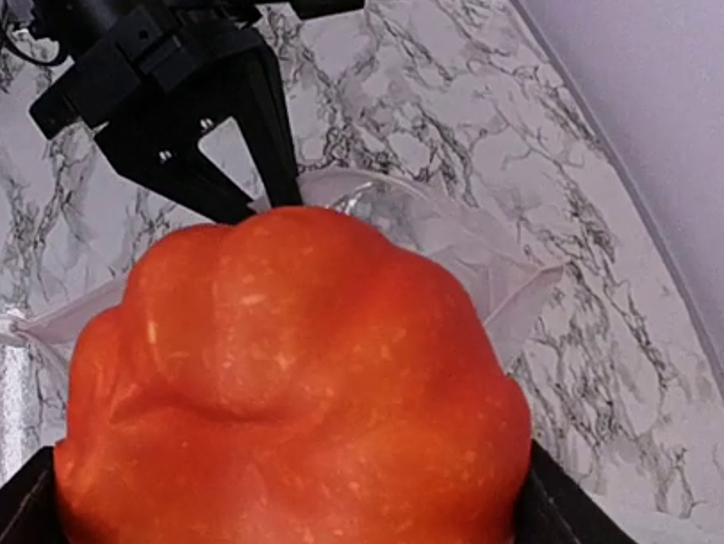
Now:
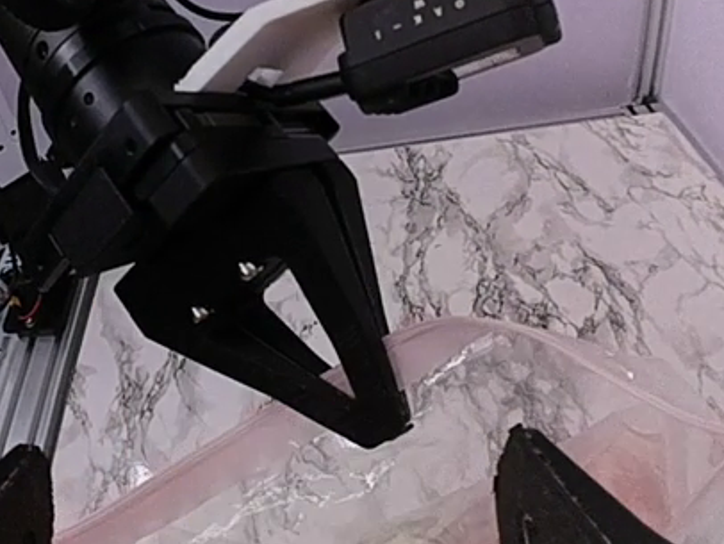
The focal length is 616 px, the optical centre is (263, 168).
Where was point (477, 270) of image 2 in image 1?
[327, 120]
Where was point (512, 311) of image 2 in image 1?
[358, 157]
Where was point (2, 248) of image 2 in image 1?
out of view
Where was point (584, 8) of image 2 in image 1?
out of view
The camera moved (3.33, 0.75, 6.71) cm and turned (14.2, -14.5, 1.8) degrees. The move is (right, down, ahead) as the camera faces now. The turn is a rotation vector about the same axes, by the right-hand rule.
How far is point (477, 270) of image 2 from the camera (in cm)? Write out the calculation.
Same point in image 1: (327, 120)
Lens distortion: too large to triangulate
Estimated depth ≈ 54.7 cm
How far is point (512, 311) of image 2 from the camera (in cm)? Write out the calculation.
Same point in image 1: (358, 157)
Lens distortion: too large to triangulate
Estimated depth ≈ 50.1 cm
